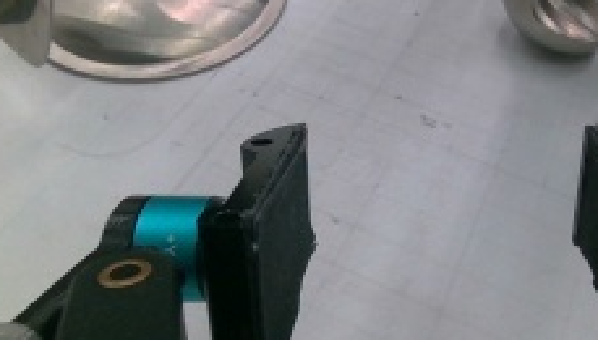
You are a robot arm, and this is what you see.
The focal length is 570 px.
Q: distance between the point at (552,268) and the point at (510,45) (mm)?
140 millimetres.

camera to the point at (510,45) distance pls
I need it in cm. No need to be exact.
31 centimetres.

